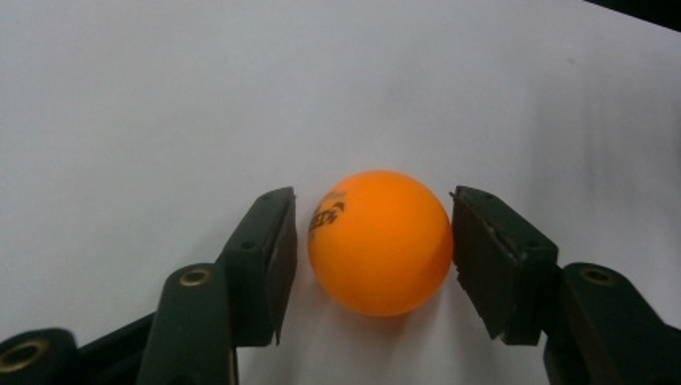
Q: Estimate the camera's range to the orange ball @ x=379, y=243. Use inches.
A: Approximately 3 inches
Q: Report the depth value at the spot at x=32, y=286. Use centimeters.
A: Approximately 10 centimeters
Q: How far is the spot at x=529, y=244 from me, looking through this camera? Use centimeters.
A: Approximately 7 centimeters
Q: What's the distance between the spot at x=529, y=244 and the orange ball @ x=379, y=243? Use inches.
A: Approximately 1 inch
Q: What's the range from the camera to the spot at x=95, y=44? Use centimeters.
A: Approximately 16 centimeters
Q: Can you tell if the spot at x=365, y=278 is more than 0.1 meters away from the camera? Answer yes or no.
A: No
